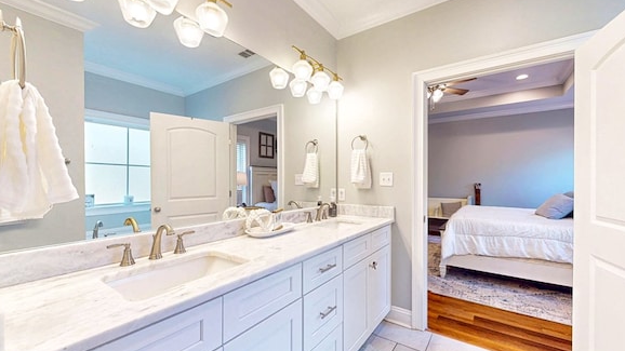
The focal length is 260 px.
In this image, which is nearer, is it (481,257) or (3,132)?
(3,132)

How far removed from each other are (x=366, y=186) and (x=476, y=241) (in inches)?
67.2

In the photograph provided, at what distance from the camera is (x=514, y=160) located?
501cm

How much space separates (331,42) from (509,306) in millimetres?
2990

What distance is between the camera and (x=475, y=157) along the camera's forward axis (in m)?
5.43

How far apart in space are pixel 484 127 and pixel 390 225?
4567mm

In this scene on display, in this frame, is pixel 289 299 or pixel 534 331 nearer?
pixel 289 299

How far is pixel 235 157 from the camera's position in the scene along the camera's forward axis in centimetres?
168

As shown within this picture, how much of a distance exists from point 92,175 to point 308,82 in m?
1.63

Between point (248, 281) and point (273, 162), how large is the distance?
1172 mm

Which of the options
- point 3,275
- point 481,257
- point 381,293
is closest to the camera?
point 3,275

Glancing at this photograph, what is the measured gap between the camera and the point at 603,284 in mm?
1122

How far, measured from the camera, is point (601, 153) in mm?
1148

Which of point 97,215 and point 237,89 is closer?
point 97,215

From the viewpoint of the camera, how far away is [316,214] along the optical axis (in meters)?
2.23

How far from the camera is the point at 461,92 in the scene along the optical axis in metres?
3.55

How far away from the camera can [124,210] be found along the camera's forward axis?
1203 mm

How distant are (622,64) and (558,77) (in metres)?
3.63

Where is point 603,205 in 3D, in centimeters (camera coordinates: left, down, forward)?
(-132, 14, 114)

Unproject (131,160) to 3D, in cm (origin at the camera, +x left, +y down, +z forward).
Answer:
(83, -7, 122)

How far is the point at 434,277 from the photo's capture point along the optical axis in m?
3.12

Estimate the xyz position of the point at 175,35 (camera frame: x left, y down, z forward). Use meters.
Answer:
(0.70, -0.72, 1.38)

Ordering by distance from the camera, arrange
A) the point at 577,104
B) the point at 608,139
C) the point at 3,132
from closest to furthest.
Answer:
the point at 3,132
the point at 608,139
the point at 577,104
